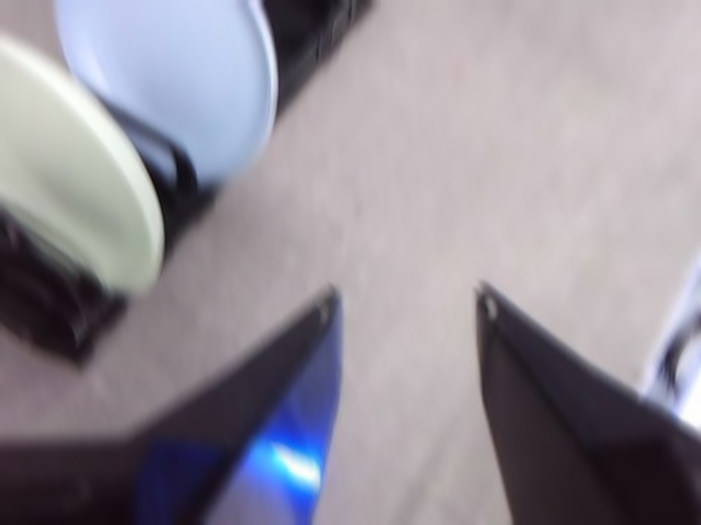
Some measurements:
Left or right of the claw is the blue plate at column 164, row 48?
Left.
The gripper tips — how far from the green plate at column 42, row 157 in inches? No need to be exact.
~17 inches.
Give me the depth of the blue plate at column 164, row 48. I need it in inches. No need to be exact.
~19 inches.
